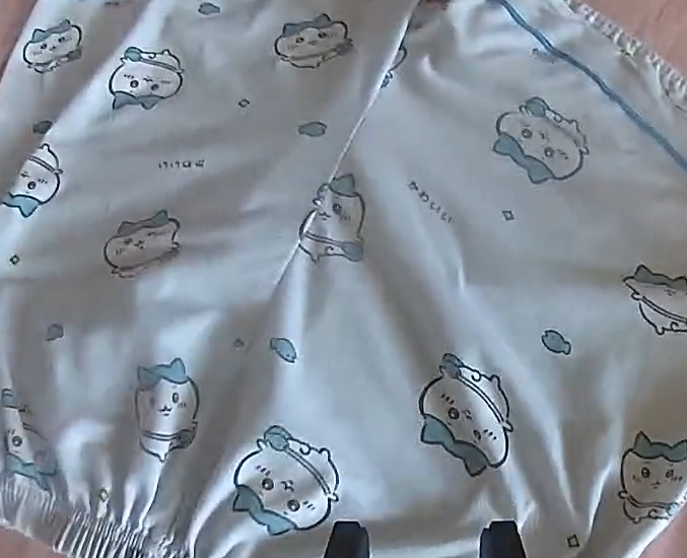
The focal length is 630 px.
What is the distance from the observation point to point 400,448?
0.22 meters

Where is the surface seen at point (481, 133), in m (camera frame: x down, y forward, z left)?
(-0.065, 0.266, -0.058)

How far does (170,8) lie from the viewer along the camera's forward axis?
315 mm

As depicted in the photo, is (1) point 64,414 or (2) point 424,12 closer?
(1) point 64,414

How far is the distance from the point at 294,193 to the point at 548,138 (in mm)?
112

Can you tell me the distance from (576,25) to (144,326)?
0.816 feet

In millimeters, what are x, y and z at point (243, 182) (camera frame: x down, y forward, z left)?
(-42, 266, 43)

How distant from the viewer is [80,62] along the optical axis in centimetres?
30.7

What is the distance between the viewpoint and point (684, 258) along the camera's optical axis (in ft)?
0.78

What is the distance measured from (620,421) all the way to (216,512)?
0.515 ft

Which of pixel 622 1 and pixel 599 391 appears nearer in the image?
pixel 599 391

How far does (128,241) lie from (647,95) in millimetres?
247

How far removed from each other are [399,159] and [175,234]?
3.91 inches

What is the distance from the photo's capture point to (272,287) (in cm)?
24.7

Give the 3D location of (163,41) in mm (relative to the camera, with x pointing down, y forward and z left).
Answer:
(-127, 305, 96)

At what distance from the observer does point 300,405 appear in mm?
230

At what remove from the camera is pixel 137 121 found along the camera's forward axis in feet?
0.94

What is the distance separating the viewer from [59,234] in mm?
268

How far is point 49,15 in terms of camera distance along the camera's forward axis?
327mm

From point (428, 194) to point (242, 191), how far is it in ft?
0.26

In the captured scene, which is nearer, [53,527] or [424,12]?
[53,527]
